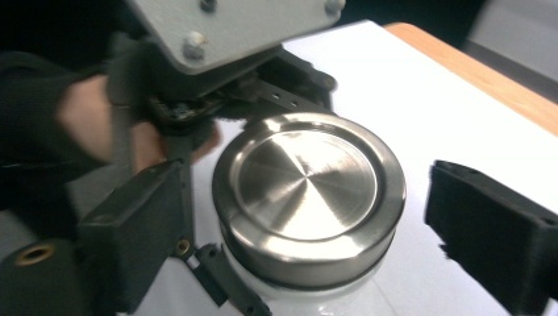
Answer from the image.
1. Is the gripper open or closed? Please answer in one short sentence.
The gripper is open.
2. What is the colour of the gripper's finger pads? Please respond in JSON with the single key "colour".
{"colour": "black"}
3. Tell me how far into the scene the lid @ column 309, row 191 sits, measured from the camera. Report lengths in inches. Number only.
4.1
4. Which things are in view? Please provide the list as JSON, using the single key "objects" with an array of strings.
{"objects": ["round metal lid", "gripper fingers", "metal plate with bolts", "hand", "white surface"]}
